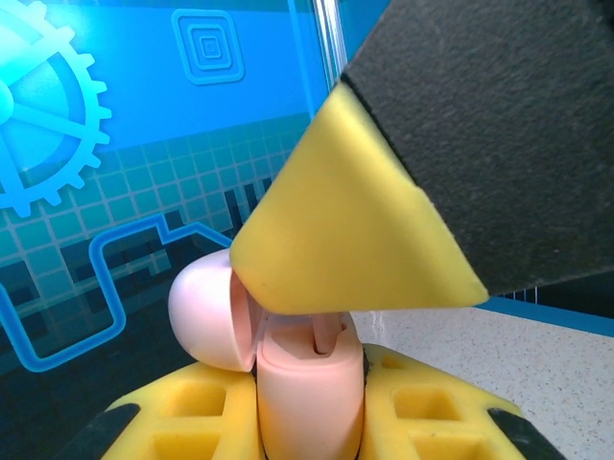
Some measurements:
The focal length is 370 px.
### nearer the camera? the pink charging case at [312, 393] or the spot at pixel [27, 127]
the pink charging case at [312, 393]

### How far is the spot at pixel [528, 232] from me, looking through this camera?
1.7 in

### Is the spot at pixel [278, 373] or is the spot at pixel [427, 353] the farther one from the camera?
the spot at pixel [427, 353]

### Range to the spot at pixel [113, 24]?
20.6 in

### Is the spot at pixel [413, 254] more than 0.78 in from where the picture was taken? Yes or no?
yes

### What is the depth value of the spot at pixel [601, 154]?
1.6 in

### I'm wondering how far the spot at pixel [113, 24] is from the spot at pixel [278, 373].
24.4 in

